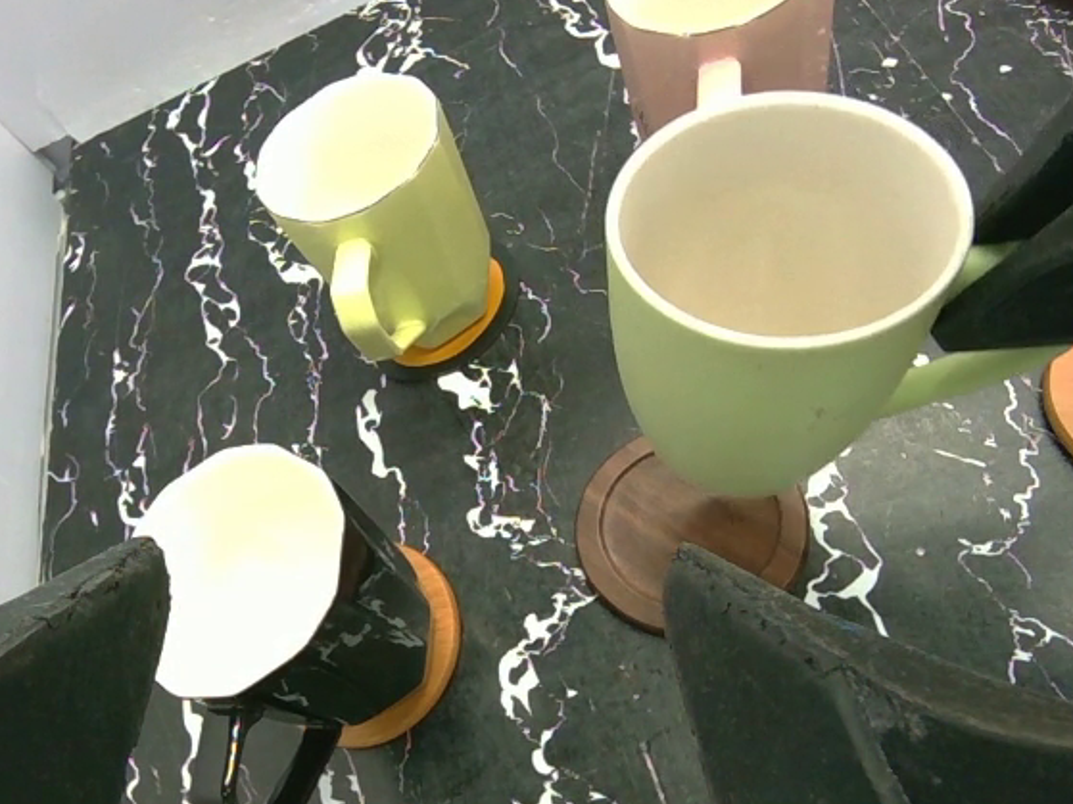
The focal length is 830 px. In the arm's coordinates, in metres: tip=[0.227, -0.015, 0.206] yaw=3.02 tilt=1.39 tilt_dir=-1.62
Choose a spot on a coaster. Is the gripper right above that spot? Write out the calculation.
Coaster: at (647, 511)
Where the gripper would land: (599, 739)
Gap right in the picture ~ 0.030 m
Gap up in the picture ~ 0.087 m
Picture right, in the arm's axes = (cos(yaw), sin(yaw)) = (cos(3.02), sin(3.02)) = (-0.993, 0.121)
Picture up, in the arm's axes = (-sin(yaw), cos(yaw)) = (-0.121, -0.993)
Move = gap right * picture right + gap up * picture up = 0.030 * (-0.993, 0.121) + 0.087 * (-0.121, -0.993) = (-0.040, -0.083) m
New position = tip + move = (0.227, -0.015) + (-0.040, -0.083) = (0.187, -0.098) m
Length of the move = sqrt((-0.040)**2 + (-0.083)**2) = 0.092 m
Lined up (within 0.02 m)? 0.092 >= 0.02, so no
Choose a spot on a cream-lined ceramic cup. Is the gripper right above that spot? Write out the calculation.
Cream-lined ceramic cup: at (789, 210)
Where the gripper would land: (599, 739)
Gap right in the picture ~ 0.087 m
Gap up in the picture ~ 0.114 m
Picture right, in the arm's axes = (cos(yaw), sin(yaw)) = (cos(3.02), sin(3.02)) = (-0.993, 0.121)
Picture up, in the arm's axes = (-sin(yaw), cos(yaw)) = (-0.121, -0.993)
Move = gap right * picture right + gap up * picture up = 0.087 * (-0.993, 0.121) + 0.114 * (-0.121, -0.993) = (-0.100, -0.103) m
New position = tip + move = (0.227, -0.015) + (-0.100, -0.103) = (0.127, -0.118) m
Length of the move = sqrt((-0.100)**2 + (-0.103)**2) = 0.144 m
Lined up (within 0.02 m)? 0.144 >= 0.02, so no
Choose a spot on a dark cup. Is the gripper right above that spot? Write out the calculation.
Dark cup: at (354, 674)
Where the gripper would land: (599, 739)
Gap right in the picture ~ -0.067 m
Gap up in the picture ~ 0.013 m
Picture right, in the arm's axes = (cos(yaw), sin(yaw)) = (cos(3.02), sin(3.02)) = (-0.993, 0.121)
Picture up, in the arm's axes = (-sin(yaw), cos(yaw)) = (-0.121, -0.993)
Move = gap right * picture right + gap up * picture up = -0.067 * (-0.993, 0.121) + 0.013 * (-0.121, -0.993) = (0.065, -0.021) m
New position = tip + move = (0.227, -0.015) + (0.065, -0.021) = (0.292, -0.036) m
Length of the move = sqrt(0.065**2 + (-0.021)**2) = 0.068 m
Lined up (within 0.02 m)? 0.068 >= 0.02, so no
